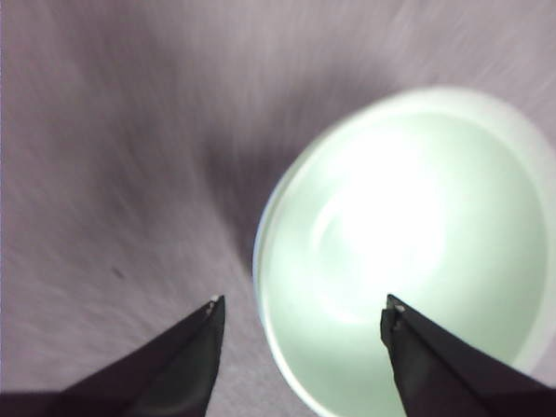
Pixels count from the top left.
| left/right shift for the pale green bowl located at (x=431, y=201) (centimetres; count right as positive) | 7.3 |
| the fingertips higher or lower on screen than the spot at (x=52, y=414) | higher |
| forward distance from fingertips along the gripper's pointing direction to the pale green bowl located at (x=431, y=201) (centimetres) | 11.8 |
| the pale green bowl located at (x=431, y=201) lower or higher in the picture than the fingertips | higher |
